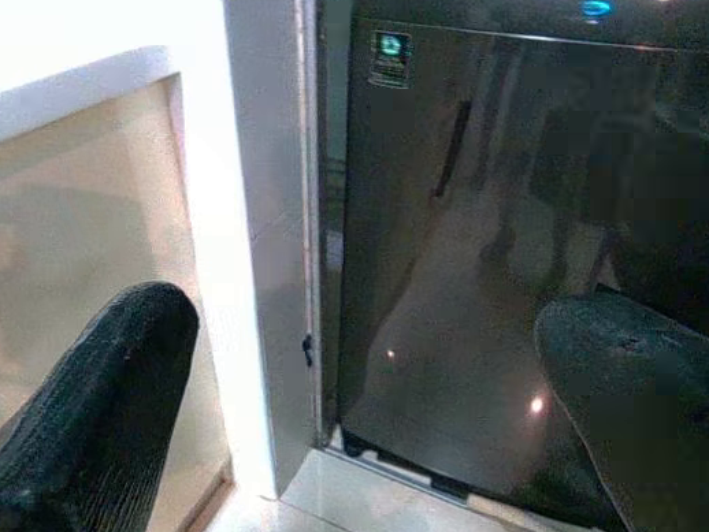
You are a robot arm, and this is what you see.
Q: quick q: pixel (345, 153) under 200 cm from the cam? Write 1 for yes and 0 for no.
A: 1
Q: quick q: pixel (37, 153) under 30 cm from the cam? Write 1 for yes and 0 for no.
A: 0
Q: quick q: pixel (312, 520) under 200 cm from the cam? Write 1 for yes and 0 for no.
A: 1
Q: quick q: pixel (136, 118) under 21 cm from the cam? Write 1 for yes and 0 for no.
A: 0
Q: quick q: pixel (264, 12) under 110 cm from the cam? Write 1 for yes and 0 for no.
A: 1
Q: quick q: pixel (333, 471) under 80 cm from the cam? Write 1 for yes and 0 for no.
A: 0
